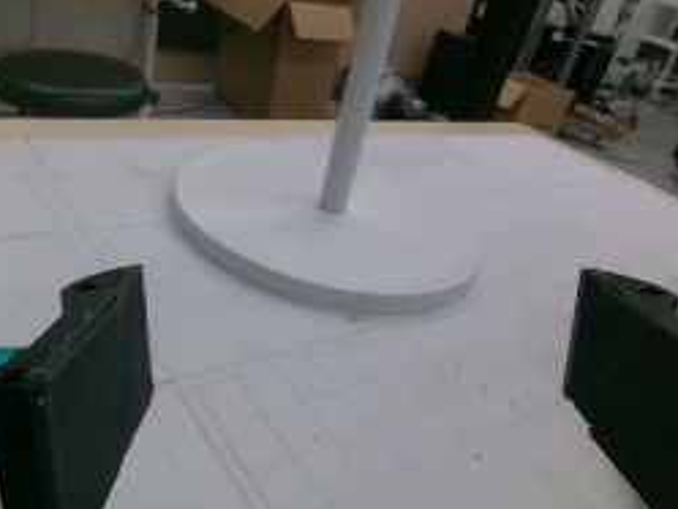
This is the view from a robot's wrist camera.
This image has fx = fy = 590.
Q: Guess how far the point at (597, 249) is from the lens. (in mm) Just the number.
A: 481
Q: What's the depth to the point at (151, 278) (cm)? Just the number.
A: 29.6
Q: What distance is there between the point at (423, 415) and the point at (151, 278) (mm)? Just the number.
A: 149
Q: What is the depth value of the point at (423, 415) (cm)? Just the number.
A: 26.1
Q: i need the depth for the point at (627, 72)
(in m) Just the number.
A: 4.432
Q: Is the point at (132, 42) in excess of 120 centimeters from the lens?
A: yes
